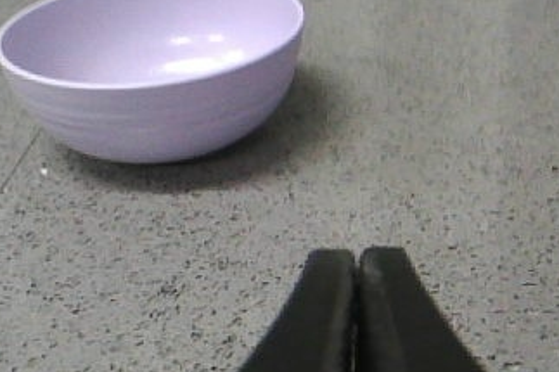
Right now, the lavender bowl is 13 inches from the gripper tips.
